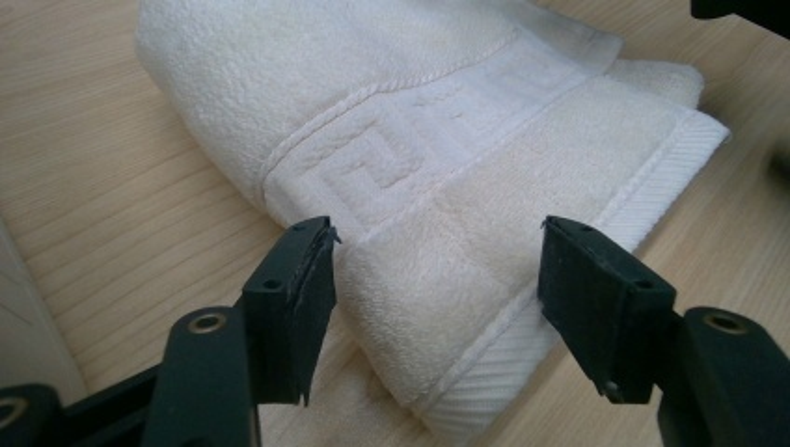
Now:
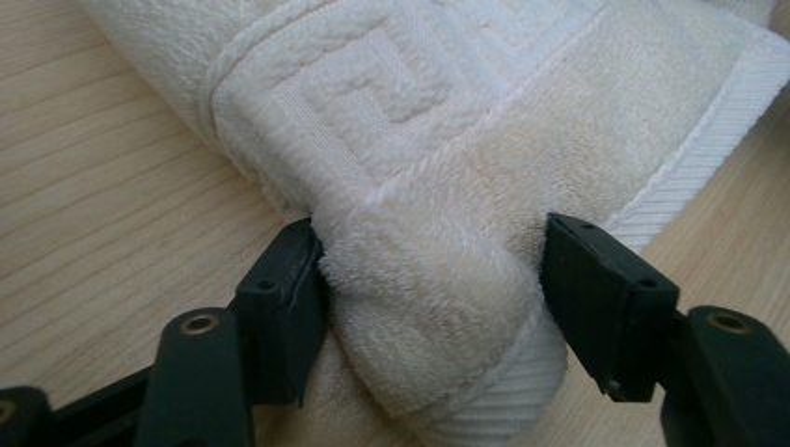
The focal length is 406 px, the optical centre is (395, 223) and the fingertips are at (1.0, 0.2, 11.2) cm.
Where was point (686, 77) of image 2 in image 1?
[627, 137]
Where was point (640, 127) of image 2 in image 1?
[590, 169]
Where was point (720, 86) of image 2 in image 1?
[659, 142]
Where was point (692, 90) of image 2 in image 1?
[633, 144]
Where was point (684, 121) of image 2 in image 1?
[629, 164]
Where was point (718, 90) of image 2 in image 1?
[657, 144]
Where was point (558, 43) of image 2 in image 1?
[512, 127]
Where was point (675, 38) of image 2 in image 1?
[617, 117]
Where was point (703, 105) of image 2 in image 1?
[645, 154]
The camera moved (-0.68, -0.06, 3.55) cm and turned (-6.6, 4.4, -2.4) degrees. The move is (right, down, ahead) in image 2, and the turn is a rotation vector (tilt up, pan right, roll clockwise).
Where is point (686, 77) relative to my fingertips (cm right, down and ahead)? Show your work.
Match in image 1: (627, 137)
Lens distortion: small
With the camera's turn undone = (627, 137) rotated by (6.6, -4.4, 2.4) degrees = (598, 100)
Parallax in x = 598 − 686 = -88 px
Pixels from centre = 598 − 395 = 203 px
Depth = (focal length × move right − pixels from centre × move ahead) / parallax = (406 × (-0.68) − 203 × 3.55) / (-88) = (-276.08 − 720.65) / (-88) = -996.73 / (-88) = 11.3 cm
Right of the camera = (x − centre x) × depth / focal length = (686 − 395) × 11.3 / 406 = 8.1 cm
Down from the camera = (y − centre y) × depth / focal length = (77 − 223) × 11.3 / 406 = -4.1 cm
From the fingertips = (right, down, depth) − fingertips = (8.1, -4.1, 11.3) − (1.0, 0.2, 11.2) = (7.1, -4.3, 0.1) cm
Between the fingers? no
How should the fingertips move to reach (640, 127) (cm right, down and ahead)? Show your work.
Match in image 1: (590, 169)
Lens distortion: small
With the camera's turn undone = (590, 169) rotated by (6.6, -4.4, 2.4) degrees = (559, 131)
Parallax in x = 559 − 640 = -81 px
Pixels from centre = 559 − 395 = 164 px
Depth = (focal length × move right − pixels from centre × move ahead) / parallax = (406 × (-0.68) − 164 × 3.55) / (-81) = (-276.08 − 582.2) / (-81) = -858.28 / (-81) = 10.6 cm
Right of the camera = (x − centre x) × depth / focal length = (640 − 395) × 10.6 / 406 = 6.4 cm
Down from the camera = (y − centre y) × depth / focal length = (127 − 223) × 10.6 / 406 = -2.5 cm
From the fingertips = (right, down, depth) − fingertips = (6.4, -2.5, 10.6) − (1.0, 0.2, 11.2) = (5.4, -2.7, -0.6) cm
Between the fingers? no
